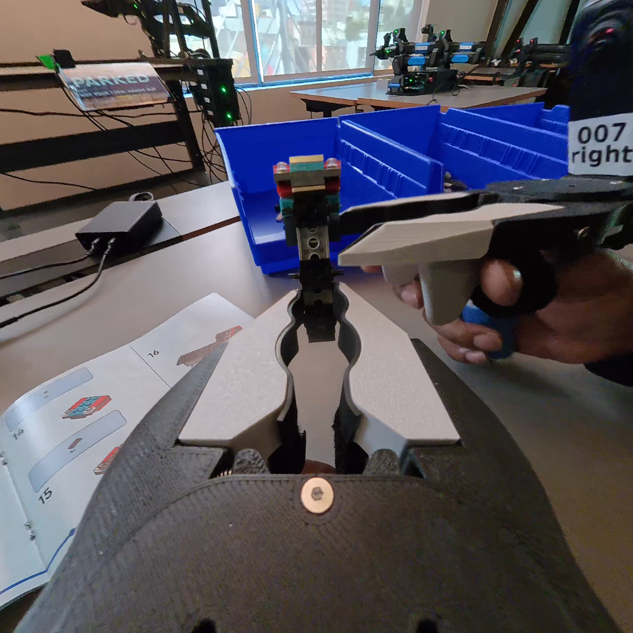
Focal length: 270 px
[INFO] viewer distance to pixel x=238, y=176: 47.1cm
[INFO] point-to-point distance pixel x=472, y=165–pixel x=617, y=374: 42.6cm
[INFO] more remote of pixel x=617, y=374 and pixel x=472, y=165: pixel x=472, y=165
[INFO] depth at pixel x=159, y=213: 42.2cm
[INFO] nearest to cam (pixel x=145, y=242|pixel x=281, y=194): pixel x=281, y=194
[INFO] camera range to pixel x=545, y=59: 282.0cm
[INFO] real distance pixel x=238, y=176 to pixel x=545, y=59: 427.7cm
